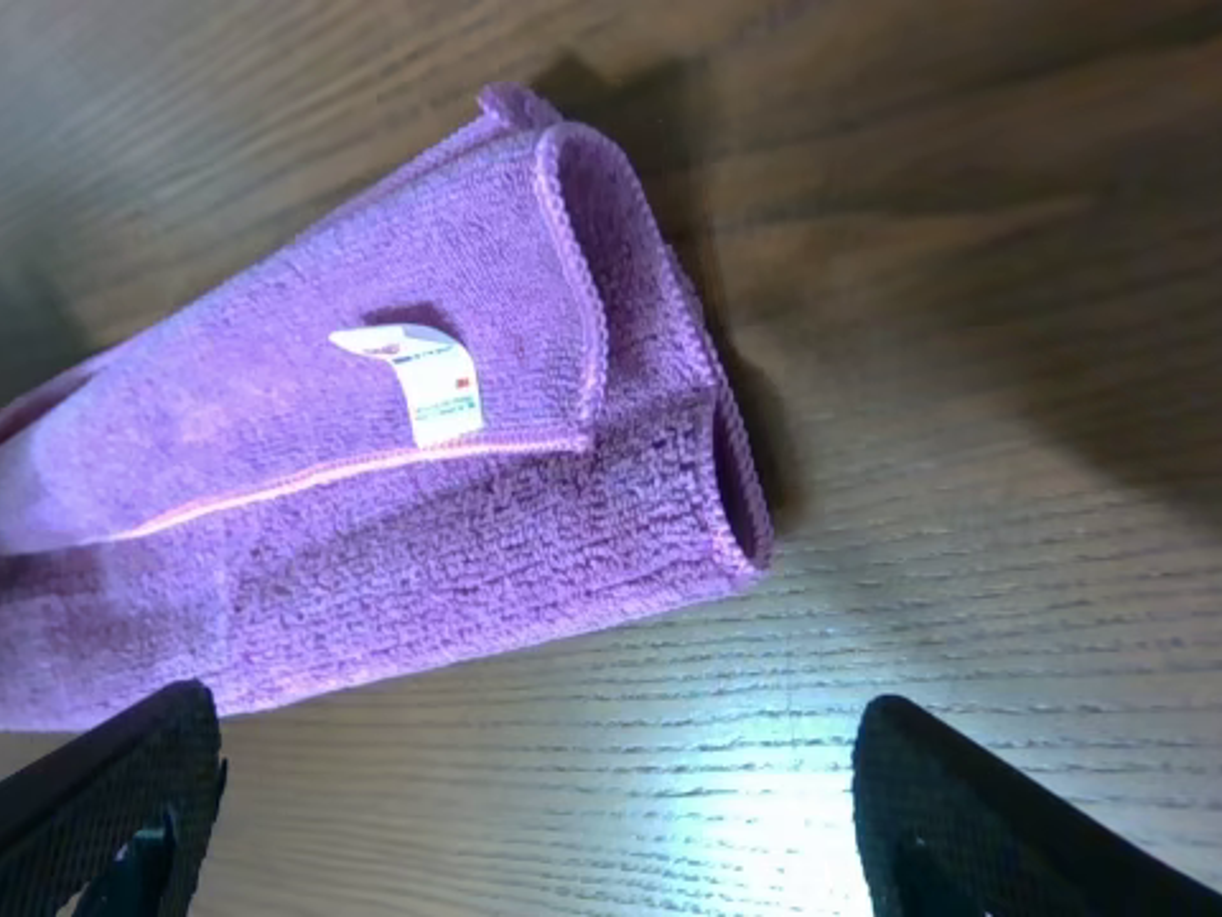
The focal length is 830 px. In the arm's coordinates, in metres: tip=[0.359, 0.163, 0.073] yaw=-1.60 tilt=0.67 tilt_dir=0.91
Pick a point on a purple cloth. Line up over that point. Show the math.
Purple cloth: at (220, 526)
Spot straight below the gripper: (760, 610)
Offset right in the picture ≈ -0.147 m
Offset up in the picture ≈ 0.008 m
Picture right, in the arm's axes = (cos(yaw), sin(yaw)) = (cos(-1.60), sin(-1.60)) = (-0.029, -1.000)
Picture up, in the arm's axes = (-sin(yaw), cos(yaw)) = (1.000, -0.029)
Move = offset right × picture right + offset up × picture up = -0.147 × (-0.029, -1.000) + 0.008 × (1.000, -0.029) = (0.012, 0.147) m
Goal = tip + move = (0.359, 0.163) + (0.012, 0.147) = (0.371, 0.310) m
Length of the move = √(0.012² + 0.147²) = 0.147 m
Lined up already (within 0.02 m)? 0.147 ≥ 0.02, so no
